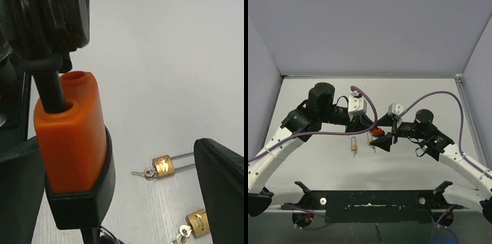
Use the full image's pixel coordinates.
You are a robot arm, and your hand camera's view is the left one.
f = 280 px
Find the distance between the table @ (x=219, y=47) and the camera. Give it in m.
0.554 meters
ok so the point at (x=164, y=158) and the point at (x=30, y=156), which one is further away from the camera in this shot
The point at (x=164, y=158)
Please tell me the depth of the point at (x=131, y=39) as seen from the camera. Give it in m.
0.580 meters
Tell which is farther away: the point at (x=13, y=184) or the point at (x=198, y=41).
The point at (x=198, y=41)
